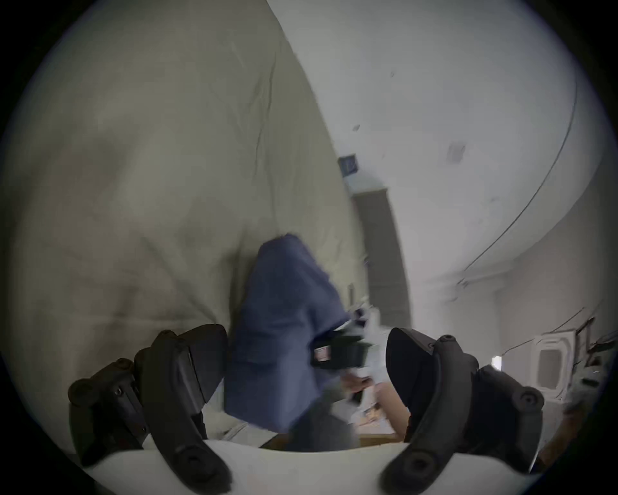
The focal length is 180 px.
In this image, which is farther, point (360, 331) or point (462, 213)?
point (462, 213)

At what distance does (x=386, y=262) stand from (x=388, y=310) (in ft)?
1.02

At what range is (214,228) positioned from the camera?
129mm

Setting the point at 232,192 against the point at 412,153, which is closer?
the point at 232,192

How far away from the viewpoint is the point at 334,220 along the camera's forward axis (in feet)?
1.88

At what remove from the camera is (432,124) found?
2.802ft

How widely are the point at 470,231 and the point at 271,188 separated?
10.125ft

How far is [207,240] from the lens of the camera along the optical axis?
12.1 centimetres

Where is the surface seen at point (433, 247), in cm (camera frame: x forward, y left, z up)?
(260.1, -207.2, 0.5)

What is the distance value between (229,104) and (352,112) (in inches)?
41.57

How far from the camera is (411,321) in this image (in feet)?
3.08

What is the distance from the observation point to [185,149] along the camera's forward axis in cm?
10.1

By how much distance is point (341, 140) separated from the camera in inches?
42.80

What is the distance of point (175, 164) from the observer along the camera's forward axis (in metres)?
0.09

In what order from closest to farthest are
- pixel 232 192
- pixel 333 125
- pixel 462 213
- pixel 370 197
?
1. pixel 232 192
2. pixel 333 125
3. pixel 370 197
4. pixel 462 213

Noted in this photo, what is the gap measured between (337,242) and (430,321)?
237.07 inches

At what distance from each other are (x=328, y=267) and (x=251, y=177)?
29.3 centimetres

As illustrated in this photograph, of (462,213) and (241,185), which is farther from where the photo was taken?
(462,213)

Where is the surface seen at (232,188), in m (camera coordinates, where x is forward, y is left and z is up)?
(0.153, 0.071, 0.055)

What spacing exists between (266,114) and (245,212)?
17.6cm

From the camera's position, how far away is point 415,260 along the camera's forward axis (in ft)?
10.30

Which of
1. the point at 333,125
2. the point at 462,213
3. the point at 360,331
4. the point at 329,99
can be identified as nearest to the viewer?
the point at 360,331

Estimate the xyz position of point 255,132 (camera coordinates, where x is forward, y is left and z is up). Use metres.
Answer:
(0.194, 0.068, 0.146)
